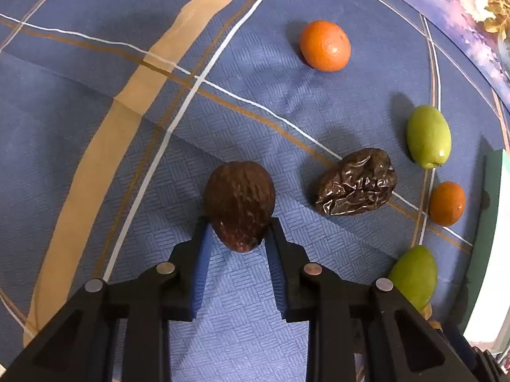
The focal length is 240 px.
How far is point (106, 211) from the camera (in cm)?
12.0
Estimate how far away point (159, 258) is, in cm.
11.8
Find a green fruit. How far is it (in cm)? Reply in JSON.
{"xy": [427, 127], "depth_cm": 12.9}
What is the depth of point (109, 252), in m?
0.114
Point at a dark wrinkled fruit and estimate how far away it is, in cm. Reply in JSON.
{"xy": [239, 196], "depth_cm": 10.5}
